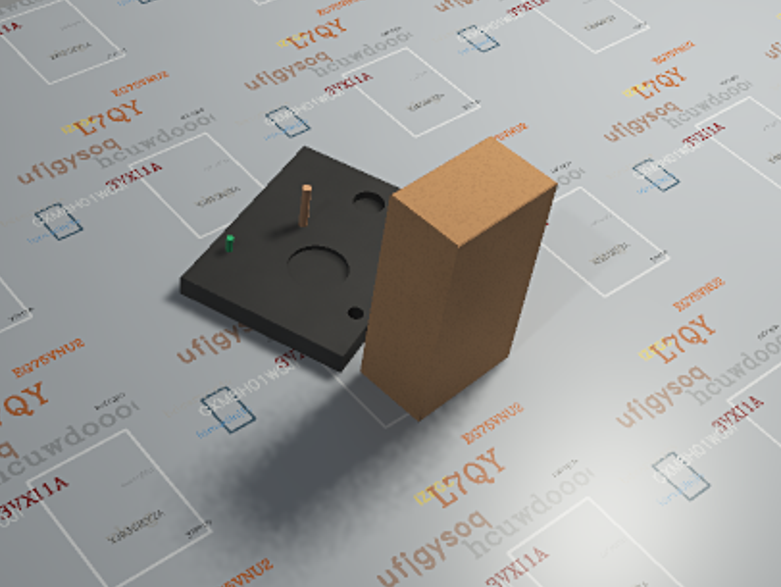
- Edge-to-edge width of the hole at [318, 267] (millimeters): 39
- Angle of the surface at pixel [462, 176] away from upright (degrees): 90
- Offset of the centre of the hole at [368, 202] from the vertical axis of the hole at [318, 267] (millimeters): 70
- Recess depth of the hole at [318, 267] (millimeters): 3
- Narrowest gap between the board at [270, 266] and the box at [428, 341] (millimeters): 9
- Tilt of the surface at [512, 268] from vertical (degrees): 0
